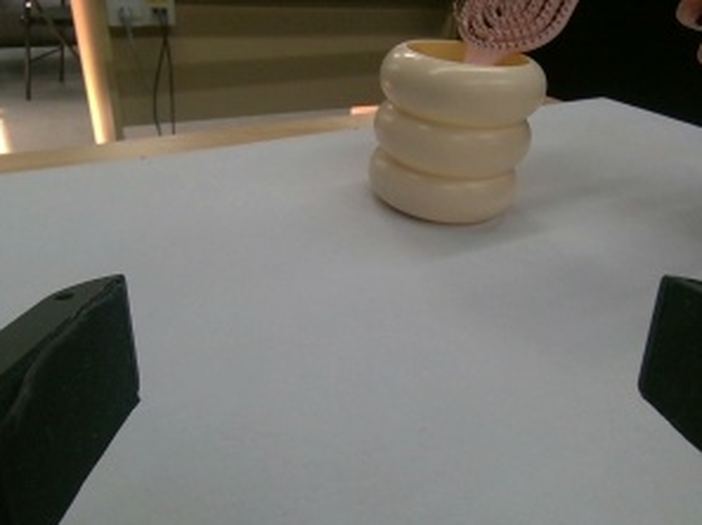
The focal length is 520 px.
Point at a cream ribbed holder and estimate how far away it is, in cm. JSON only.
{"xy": [452, 131], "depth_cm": 30.4}
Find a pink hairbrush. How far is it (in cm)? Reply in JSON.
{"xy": [504, 27], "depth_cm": 31.4}
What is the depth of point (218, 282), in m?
0.27
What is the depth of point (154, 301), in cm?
25.2
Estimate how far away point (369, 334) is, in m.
0.24
